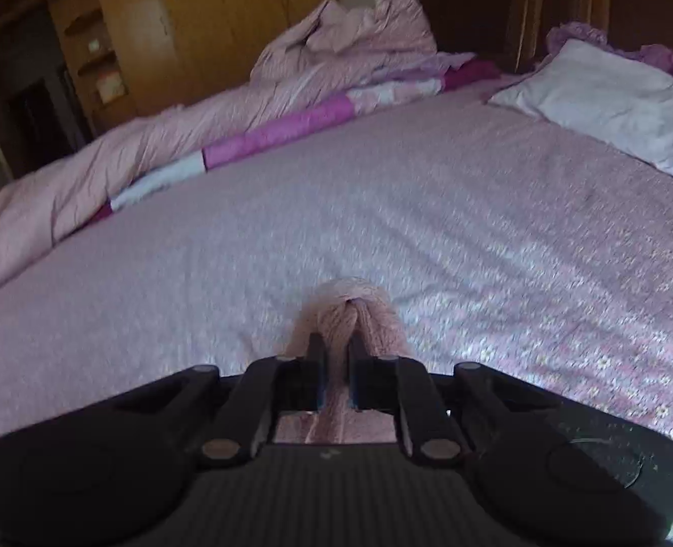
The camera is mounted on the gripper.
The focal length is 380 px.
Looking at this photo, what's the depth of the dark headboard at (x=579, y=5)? 66.6 centimetres
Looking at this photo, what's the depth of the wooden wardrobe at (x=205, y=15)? 192.0 centimetres
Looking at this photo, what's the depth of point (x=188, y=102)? 218.9 centimetres
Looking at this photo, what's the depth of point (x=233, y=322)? 38.2 centimetres
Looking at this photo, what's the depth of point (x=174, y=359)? 35.3 centimetres
